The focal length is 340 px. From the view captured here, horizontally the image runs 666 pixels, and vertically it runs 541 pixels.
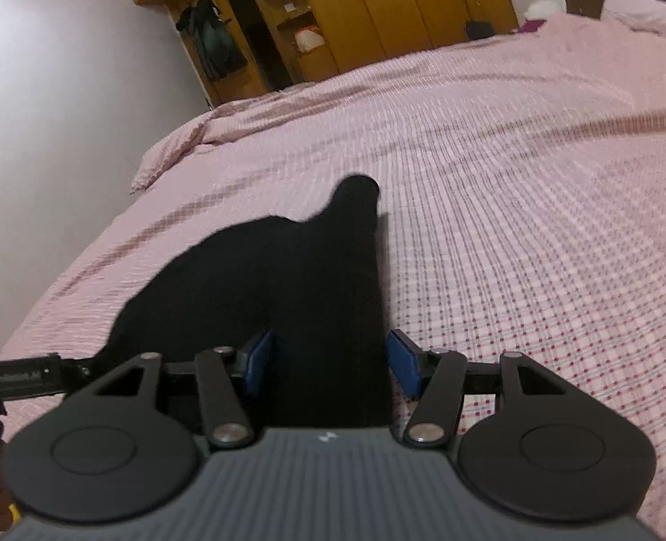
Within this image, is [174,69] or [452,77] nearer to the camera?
[452,77]

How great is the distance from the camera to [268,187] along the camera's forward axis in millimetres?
484

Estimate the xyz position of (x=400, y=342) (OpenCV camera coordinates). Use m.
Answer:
(0.025, 0.027, 0.124)

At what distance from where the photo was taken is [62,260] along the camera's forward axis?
4.790 ft

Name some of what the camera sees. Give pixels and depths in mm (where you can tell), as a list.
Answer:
- white wall [53,113]
- bedspread [526,181]: 258 mm

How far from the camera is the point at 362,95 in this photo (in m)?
0.827

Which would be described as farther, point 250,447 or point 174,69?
point 174,69

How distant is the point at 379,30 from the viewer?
2.143m

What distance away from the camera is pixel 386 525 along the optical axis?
0.037 metres

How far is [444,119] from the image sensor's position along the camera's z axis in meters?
0.442

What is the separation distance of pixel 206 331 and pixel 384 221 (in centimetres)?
17.7

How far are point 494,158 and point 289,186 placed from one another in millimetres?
272

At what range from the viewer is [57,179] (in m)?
1.446

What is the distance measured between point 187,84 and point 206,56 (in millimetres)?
421

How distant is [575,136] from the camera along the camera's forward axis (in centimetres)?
27.1

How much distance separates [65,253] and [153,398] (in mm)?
2069

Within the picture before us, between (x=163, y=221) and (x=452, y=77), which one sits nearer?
(x=163, y=221)

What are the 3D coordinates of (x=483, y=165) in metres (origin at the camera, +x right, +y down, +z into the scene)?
(0.152, -0.104, 0.302)
